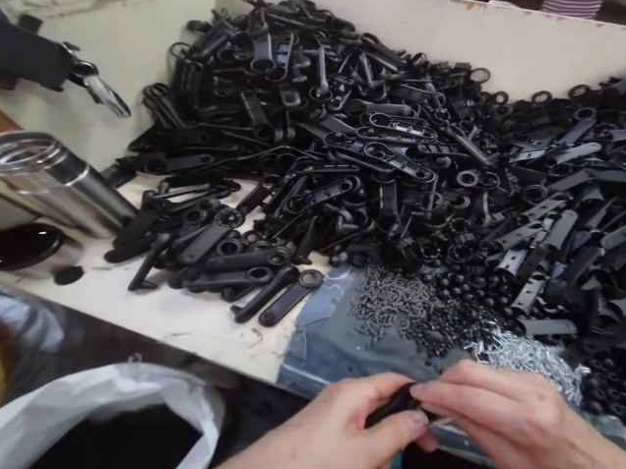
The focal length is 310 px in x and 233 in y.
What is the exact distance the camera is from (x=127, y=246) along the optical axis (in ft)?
1.435

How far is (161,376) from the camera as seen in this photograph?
43.1 cm

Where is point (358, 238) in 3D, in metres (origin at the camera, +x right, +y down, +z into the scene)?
(0.069, 0.005, 0.442)

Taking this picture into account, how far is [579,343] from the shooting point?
0.342 metres

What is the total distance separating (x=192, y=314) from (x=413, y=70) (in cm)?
53.7

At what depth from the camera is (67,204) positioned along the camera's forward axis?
38.9cm

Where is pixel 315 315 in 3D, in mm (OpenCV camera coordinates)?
(10, 118, 392)

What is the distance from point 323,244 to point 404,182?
151 millimetres

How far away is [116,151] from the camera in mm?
499

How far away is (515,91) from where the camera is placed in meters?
0.416

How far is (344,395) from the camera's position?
9.98 inches

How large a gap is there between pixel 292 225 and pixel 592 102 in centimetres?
51.1

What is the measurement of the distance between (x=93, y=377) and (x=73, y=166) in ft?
0.979

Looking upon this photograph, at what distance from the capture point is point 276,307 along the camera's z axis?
1.303 feet

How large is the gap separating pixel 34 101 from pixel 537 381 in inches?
23.45

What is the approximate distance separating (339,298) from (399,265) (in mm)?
91

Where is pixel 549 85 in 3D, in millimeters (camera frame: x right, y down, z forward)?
(372, -307, 387)

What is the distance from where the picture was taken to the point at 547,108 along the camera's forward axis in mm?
408
